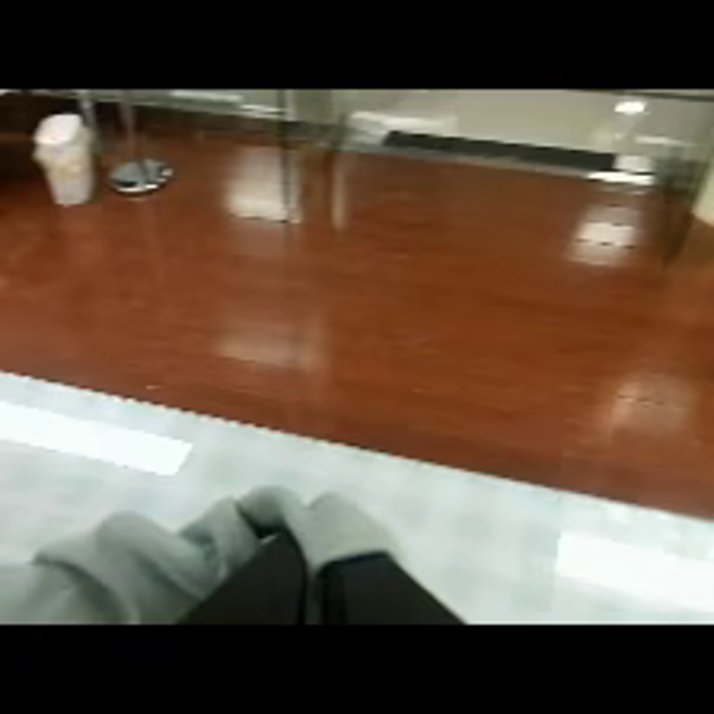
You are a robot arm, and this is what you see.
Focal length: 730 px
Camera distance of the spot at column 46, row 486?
The spot at column 46, row 486 sits about 89.2 cm away.

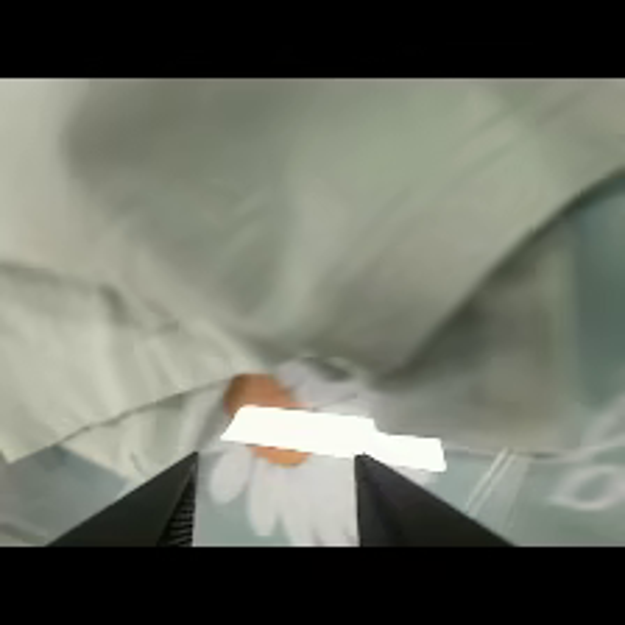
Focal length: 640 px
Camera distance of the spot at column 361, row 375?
The spot at column 361, row 375 sits about 20.4 cm away.

